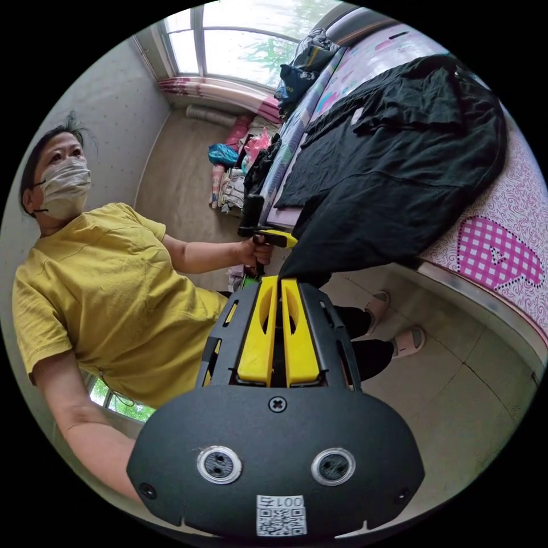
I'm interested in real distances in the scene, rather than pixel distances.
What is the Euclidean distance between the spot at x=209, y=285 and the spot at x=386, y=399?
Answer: 2.858 metres.
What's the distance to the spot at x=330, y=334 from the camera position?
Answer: 0.074 metres.
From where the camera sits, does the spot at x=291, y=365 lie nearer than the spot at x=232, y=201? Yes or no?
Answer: Yes.
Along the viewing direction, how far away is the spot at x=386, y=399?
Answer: 0.577 metres.
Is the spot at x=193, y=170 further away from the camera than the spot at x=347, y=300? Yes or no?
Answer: Yes.
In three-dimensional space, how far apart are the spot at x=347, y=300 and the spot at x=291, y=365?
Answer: 1.073 metres.
